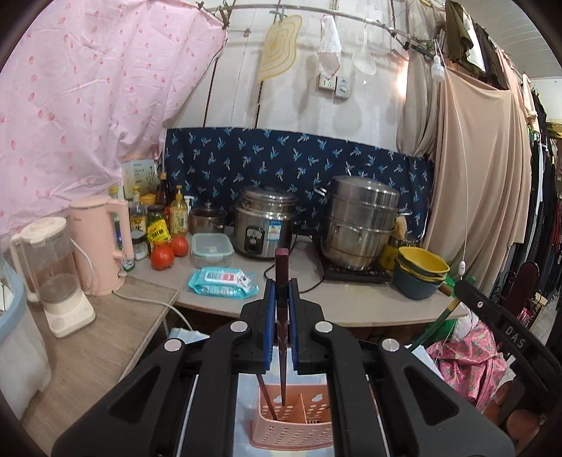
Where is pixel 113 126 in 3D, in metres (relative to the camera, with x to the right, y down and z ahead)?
(-0.631, -0.382, 0.557)

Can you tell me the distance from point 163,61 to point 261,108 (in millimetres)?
564

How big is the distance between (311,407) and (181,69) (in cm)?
125.8

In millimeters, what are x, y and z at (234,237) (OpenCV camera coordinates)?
(-184, 36, 836)

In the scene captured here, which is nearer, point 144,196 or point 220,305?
point 220,305

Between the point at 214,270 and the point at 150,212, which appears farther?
the point at 150,212

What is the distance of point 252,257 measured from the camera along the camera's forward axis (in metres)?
0.823

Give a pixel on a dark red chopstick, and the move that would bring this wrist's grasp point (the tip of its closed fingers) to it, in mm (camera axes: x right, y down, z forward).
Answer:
(281, 267), offset (0, -13, -16)

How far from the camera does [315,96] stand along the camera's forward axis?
3.226ft

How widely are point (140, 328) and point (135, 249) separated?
0.371m

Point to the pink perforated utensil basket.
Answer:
[299,432]

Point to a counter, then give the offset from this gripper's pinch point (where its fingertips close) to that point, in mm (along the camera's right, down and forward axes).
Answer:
(351, 299), offset (231, 200, 527)

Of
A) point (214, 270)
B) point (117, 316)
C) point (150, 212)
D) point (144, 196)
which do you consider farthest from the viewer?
point (144, 196)

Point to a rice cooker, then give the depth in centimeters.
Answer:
(265,229), 77.3 centimeters

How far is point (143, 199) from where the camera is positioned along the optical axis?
813 millimetres

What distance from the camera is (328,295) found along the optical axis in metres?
0.663

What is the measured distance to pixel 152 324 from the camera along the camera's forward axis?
38.3 centimetres

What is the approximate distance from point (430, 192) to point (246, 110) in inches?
42.23

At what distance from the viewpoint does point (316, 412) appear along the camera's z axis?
25.8 centimetres

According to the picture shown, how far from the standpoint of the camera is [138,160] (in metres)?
0.801

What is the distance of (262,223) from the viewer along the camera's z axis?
2.519 ft
